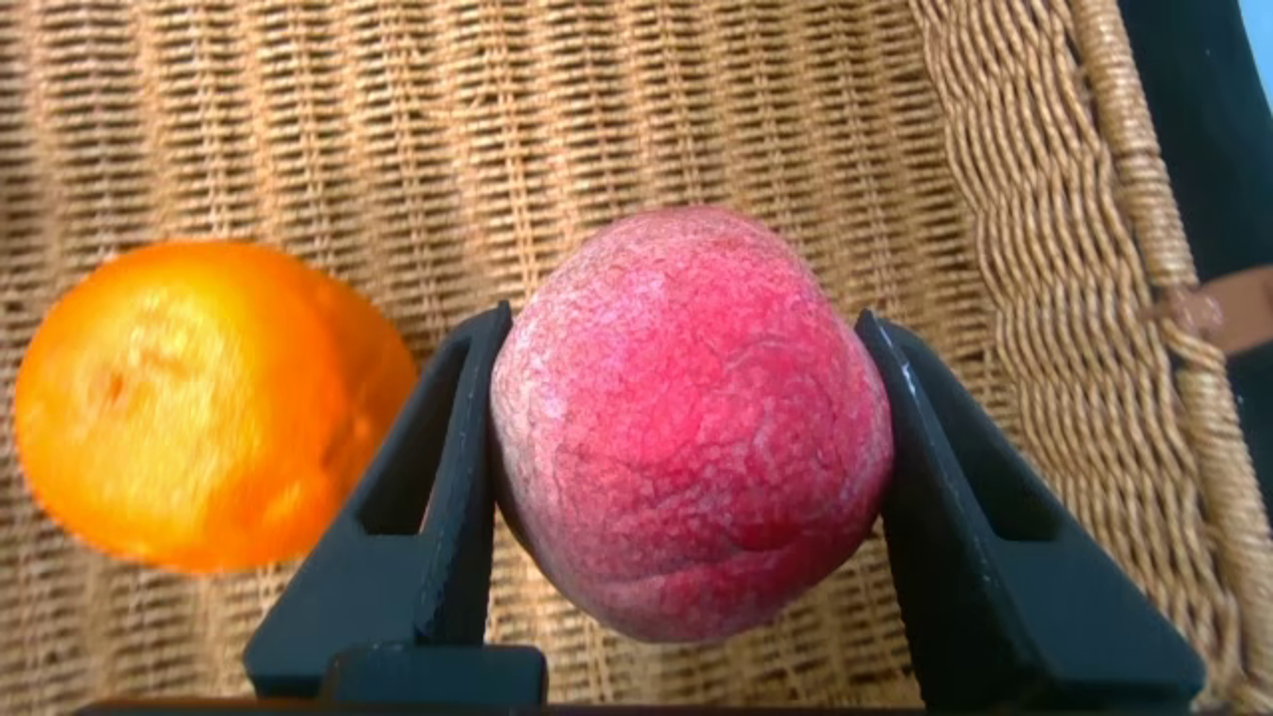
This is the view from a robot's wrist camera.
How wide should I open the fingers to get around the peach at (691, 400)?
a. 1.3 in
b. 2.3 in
b
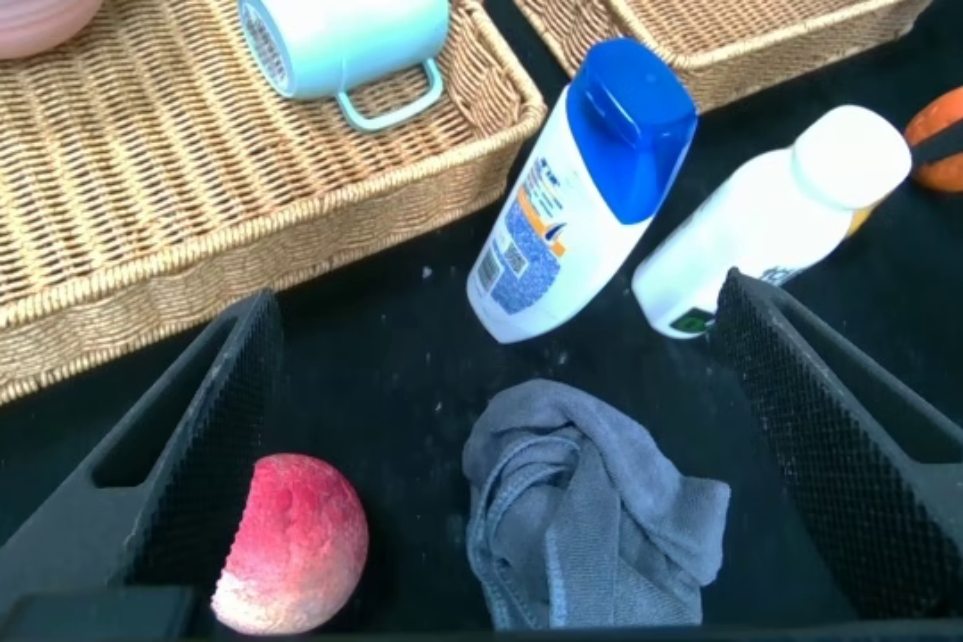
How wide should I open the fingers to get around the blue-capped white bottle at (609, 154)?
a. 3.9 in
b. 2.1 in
b
